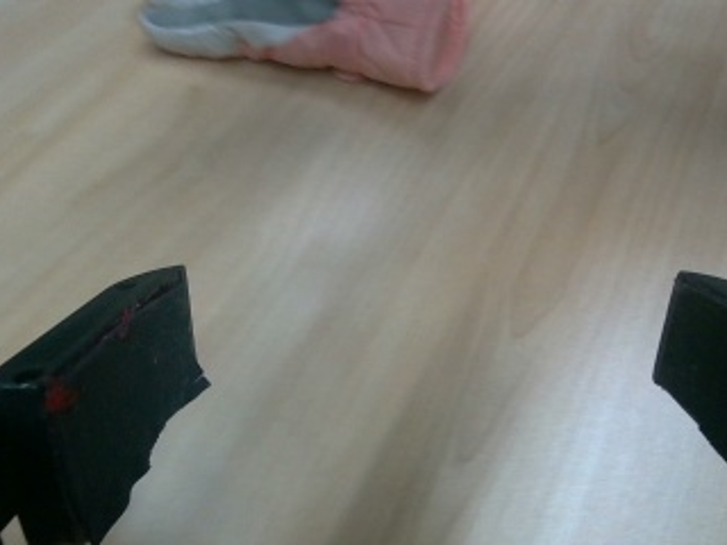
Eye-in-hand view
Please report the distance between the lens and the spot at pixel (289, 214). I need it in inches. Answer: roughly 9.8 inches
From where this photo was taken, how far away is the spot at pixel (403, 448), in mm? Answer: roughly 192 millimetres
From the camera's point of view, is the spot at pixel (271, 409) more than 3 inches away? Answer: yep
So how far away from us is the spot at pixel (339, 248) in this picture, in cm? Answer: roughly 23.7 centimetres
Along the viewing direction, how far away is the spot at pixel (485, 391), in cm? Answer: roughly 20.1 centimetres
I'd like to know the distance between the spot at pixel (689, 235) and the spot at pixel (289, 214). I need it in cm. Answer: roughly 19.6 centimetres
